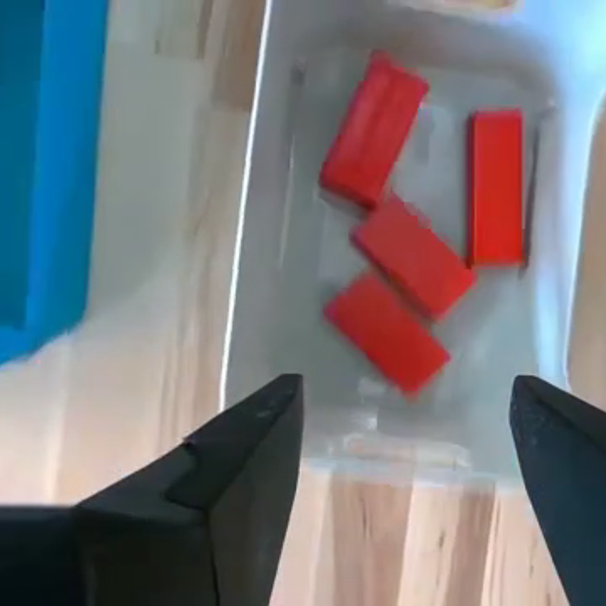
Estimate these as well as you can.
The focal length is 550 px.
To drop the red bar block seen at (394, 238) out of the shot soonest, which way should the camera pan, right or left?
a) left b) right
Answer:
a
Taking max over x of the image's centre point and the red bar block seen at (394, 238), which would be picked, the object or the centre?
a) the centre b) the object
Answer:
b
